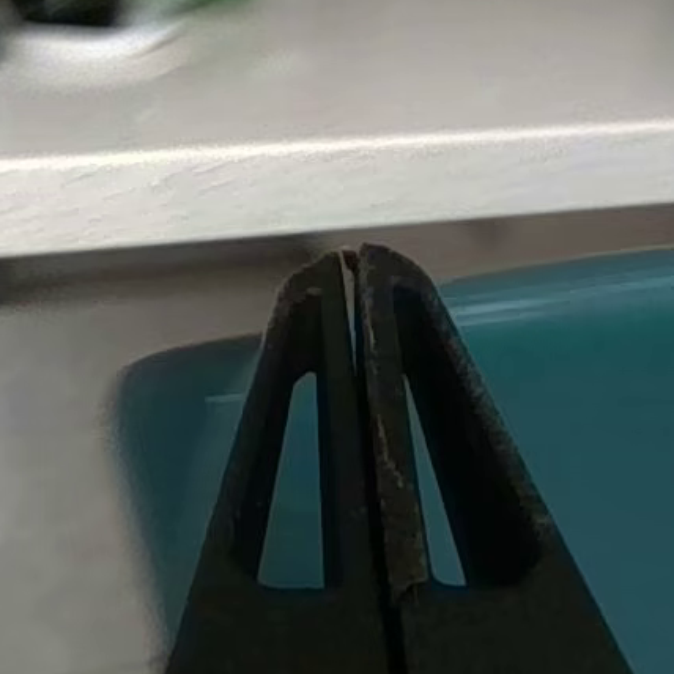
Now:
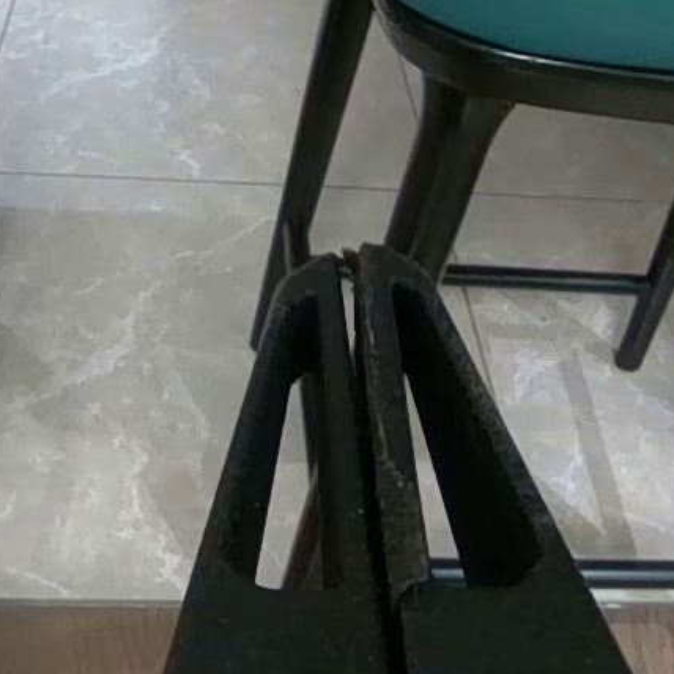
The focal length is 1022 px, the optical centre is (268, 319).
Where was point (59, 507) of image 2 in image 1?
out of view
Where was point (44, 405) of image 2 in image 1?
out of view
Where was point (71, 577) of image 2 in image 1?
out of view
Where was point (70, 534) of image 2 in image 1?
out of view
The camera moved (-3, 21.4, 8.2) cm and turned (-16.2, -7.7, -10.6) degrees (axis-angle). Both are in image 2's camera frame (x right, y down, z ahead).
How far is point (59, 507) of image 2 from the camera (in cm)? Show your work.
Match in image 1: out of view, so can't triangulate
Estimated depth: about 92.5 cm
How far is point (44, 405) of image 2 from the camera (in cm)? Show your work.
Match in image 1: out of view, so can't triangulate
Estimated depth: about 101.3 cm
